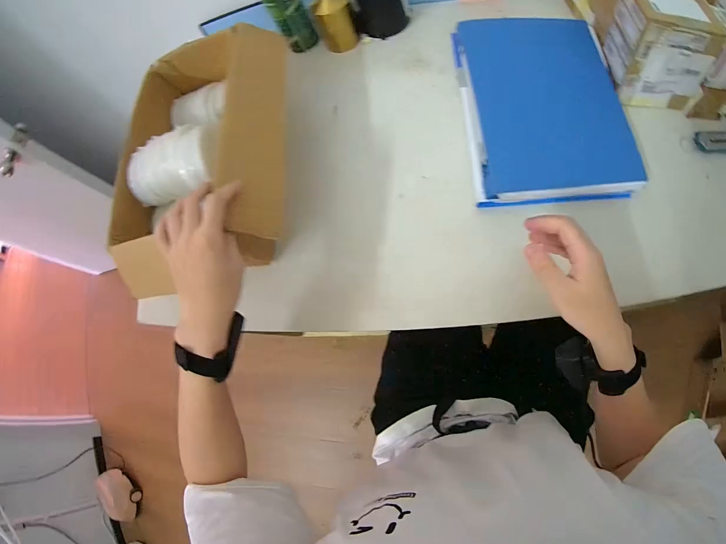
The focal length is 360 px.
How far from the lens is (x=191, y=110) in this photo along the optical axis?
0.515m

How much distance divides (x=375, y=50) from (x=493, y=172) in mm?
334

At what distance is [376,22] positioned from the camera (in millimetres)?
531

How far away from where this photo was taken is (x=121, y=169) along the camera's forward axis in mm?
463

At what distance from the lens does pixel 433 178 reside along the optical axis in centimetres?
47.7

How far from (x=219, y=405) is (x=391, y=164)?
0.391 metres

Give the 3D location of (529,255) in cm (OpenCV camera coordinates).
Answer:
(16.4, -1.5, 33.3)

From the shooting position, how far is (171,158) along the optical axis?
0.385 metres

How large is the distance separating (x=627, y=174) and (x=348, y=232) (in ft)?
1.306

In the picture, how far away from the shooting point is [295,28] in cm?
53.3

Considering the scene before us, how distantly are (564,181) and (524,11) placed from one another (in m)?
0.389

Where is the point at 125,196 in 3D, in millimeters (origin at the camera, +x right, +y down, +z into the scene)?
(-387, -108, 480)

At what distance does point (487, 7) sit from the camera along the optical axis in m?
0.511

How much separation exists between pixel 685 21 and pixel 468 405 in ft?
2.104

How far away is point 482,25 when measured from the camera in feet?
1.474

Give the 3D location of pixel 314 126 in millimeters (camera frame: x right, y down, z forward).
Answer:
(-84, -239, 562)

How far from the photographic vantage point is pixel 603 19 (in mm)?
369
